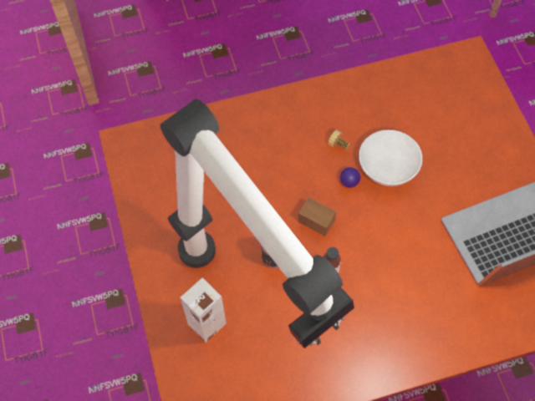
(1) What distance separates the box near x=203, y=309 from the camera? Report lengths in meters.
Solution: 1.82
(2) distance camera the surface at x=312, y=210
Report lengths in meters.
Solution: 2.09
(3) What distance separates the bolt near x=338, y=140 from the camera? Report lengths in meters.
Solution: 2.22
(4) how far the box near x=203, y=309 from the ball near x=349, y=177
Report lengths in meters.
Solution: 0.58
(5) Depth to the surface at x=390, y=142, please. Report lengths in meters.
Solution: 2.22
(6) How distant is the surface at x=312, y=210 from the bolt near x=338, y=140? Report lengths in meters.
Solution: 0.24
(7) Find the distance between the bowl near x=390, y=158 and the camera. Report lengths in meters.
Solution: 2.22
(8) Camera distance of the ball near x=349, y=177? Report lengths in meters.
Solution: 2.14
